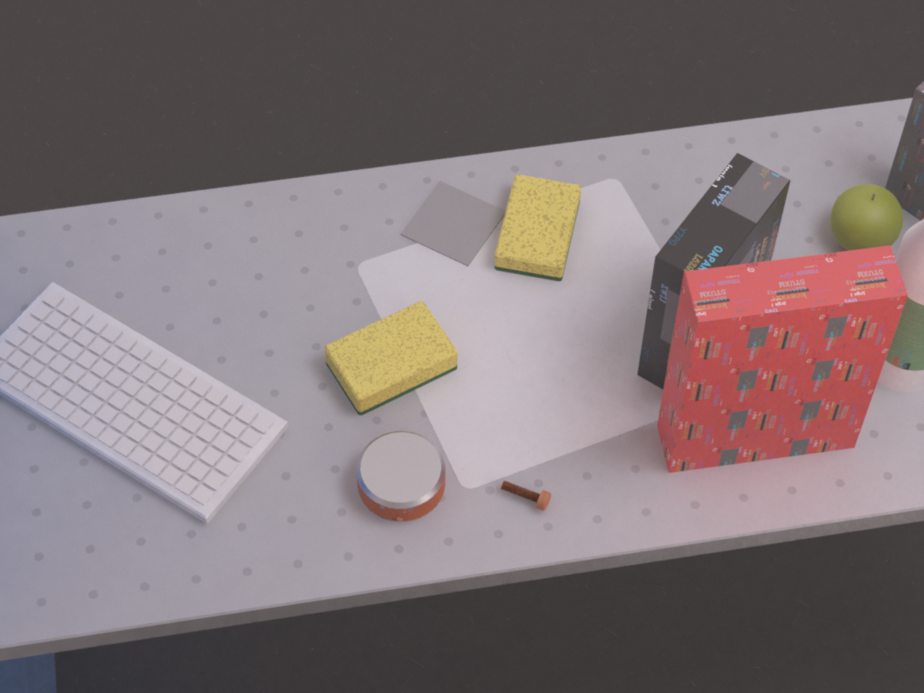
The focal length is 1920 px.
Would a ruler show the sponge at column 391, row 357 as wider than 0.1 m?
No.
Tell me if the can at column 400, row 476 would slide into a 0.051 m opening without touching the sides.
No.
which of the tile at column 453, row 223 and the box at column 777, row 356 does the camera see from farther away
tile
